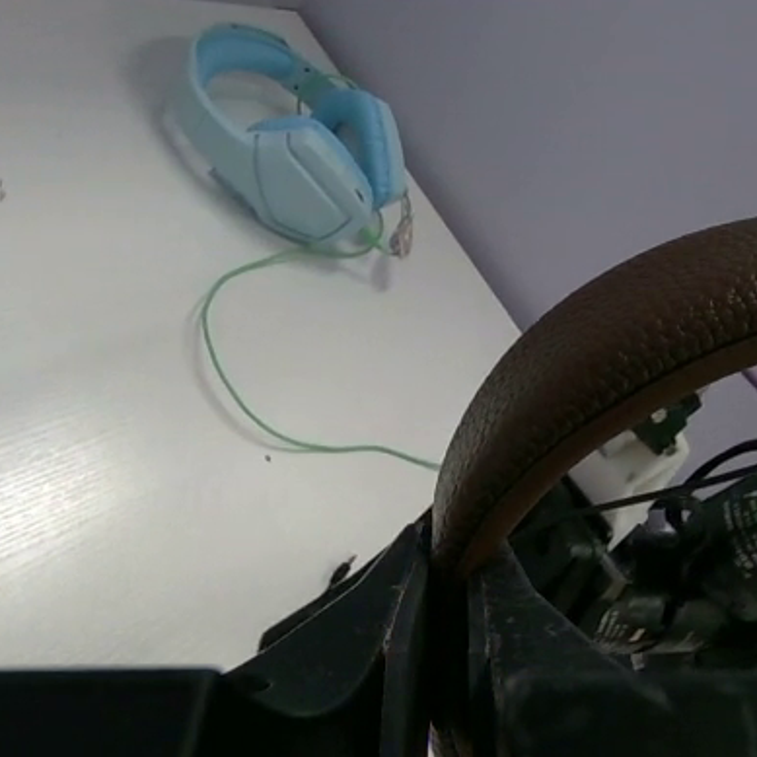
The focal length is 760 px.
With the light blue headphones as the reference, the brown headband lies to the right in the picture.
The depth of the brown headband relative to the light blue headphones, from the camera's perspective: closer.
In image terms, the vertical direction the light blue headphones must move to reach the brown headband is down.
